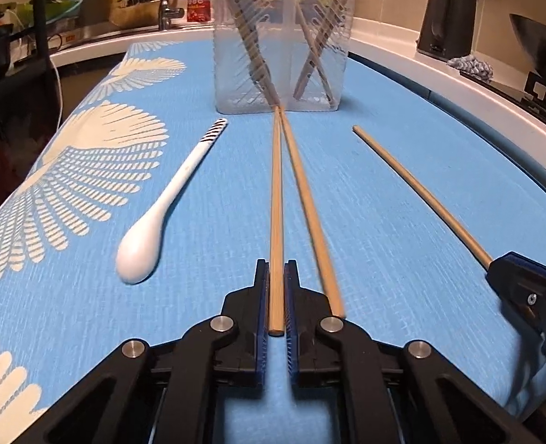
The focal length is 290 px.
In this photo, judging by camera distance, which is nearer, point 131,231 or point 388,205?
point 131,231

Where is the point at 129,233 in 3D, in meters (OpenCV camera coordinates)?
(-0.074, 0.007, 0.133)

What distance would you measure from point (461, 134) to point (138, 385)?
0.396 meters

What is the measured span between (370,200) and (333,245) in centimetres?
5.3

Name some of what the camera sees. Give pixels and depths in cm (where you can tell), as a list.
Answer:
- blue cloth (393,197): 18.7 cm
- clear cup (282,81)
- chopstick (276,197): 17.8 cm

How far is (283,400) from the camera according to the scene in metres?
0.091

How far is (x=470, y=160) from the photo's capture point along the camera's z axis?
243 millimetres

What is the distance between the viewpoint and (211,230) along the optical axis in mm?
156

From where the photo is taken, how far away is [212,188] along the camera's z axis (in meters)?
0.185

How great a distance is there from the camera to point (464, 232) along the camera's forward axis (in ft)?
0.520

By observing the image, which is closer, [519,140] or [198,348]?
[198,348]

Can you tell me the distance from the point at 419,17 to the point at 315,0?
89.5 centimetres

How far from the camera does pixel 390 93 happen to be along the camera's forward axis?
1.281 feet

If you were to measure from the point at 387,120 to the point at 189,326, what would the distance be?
0.295 meters

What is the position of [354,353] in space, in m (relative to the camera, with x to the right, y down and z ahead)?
(0.020, 0.033, 0.064)

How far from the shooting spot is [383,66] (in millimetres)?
498

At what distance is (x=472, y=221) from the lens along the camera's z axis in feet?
0.563

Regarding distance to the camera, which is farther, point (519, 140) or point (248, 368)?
point (519, 140)
